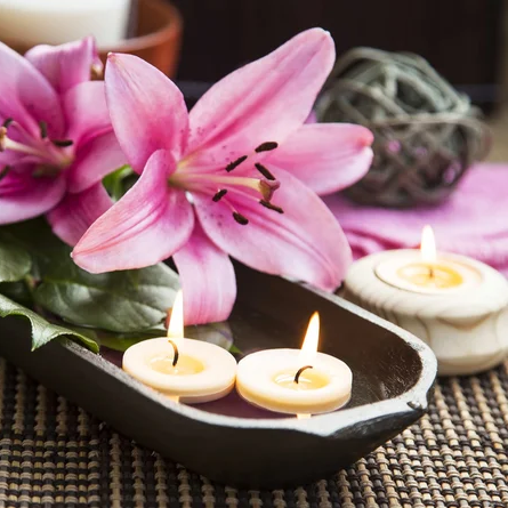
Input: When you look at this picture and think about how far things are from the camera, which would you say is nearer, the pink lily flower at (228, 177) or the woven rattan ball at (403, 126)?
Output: the pink lily flower
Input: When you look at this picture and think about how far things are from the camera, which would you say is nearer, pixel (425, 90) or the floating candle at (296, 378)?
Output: the floating candle at (296, 378)
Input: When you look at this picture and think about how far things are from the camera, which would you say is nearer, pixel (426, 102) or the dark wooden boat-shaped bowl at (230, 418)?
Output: the dark wooden boat-shaped bowl at (230, 418)
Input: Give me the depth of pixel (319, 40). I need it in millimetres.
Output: 616 mm
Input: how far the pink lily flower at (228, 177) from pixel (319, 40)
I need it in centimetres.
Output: 6.9 cm
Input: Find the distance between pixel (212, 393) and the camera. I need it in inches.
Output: 22.3 in
